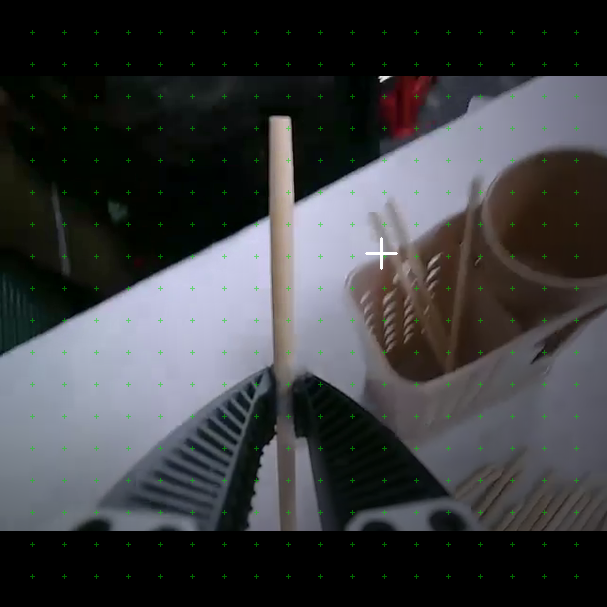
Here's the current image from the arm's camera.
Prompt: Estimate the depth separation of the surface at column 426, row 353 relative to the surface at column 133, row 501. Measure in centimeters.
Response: 27.3 cm

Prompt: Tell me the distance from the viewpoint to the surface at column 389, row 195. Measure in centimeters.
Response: 42.8 cm

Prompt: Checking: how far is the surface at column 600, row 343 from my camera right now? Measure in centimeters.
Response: 33.5 cm

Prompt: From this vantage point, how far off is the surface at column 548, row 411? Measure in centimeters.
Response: 32.4 cm

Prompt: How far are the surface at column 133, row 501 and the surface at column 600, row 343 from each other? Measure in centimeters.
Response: 36.5 cm

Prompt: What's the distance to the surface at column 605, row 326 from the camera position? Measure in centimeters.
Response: 33.8 cm

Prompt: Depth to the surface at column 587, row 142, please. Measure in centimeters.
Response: 40.1 cm

